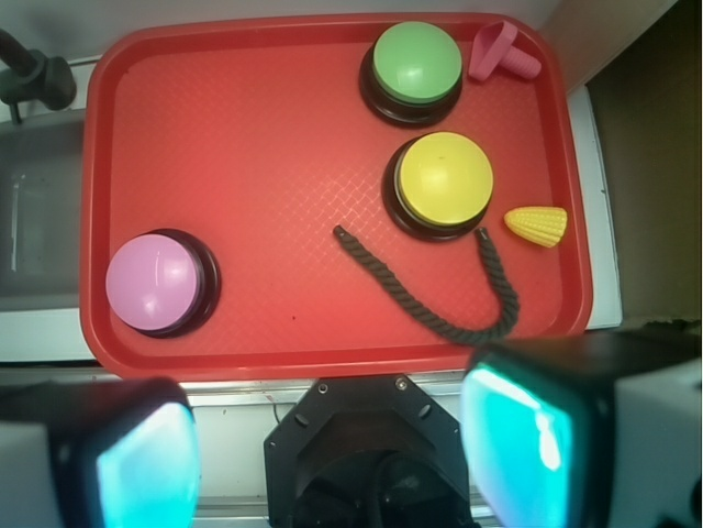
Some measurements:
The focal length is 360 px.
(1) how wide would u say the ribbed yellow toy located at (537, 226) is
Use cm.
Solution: 3.0 cm
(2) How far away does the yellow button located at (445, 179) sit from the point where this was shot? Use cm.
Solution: 26.9 cm
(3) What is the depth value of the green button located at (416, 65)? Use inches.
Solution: 11.1 in
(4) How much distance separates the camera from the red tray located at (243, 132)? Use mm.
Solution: 307 mm
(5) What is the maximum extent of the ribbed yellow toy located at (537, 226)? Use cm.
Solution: 4.5 cm
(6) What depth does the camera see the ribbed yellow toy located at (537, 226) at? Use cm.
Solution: 28.1 cm
